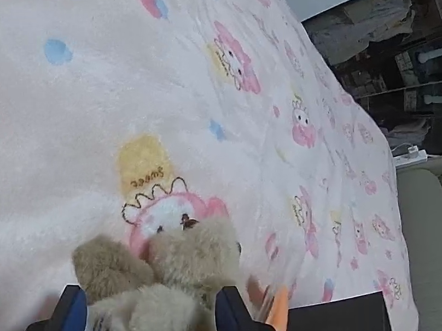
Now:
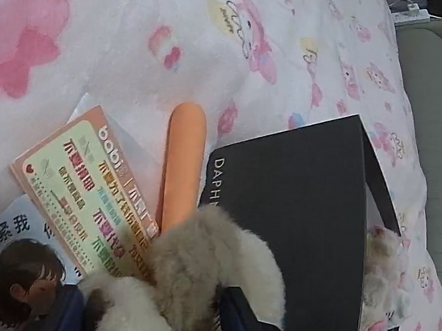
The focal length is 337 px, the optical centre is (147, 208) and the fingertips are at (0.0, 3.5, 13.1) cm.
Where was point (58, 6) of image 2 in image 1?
[224, 222]
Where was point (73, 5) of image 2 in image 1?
[232, 220]
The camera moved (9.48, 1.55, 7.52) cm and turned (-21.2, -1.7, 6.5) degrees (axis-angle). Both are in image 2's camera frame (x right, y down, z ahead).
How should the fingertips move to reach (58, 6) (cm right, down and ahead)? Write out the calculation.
Same point in image 1: (224, 222)
Lens distortion: too large to triangulate
Depth ≈ 13.0 cm
Right of the camera ≈ -4.1 cm
Down from the camera ≈ -9.2 cm
From the fingertips = (right, down, depth) - fingertips = (-4.1, -9.2, 13.0) - (0.0, 3.5, 13.1) = (-4.1, -12.7, -0.1) cm
Would closing now pinch that exact spot? no
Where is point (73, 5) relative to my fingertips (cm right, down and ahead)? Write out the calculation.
Same point in image 1: (232, 220)
Lens distortion: too large to triangulate
Depth ≈ 13.5 cm
Right of the camera ≈ -3.5 cm
Down from the camera ≈ -9.6 cm
From the fingertips = (right, down, depth) - fingertips = (-3.5, -9.6, 13.5) - (0.0, 3.5, 13.1) = (-3.5, -13.1, 0.4) cm
Would closing now pinch that exact spot? no
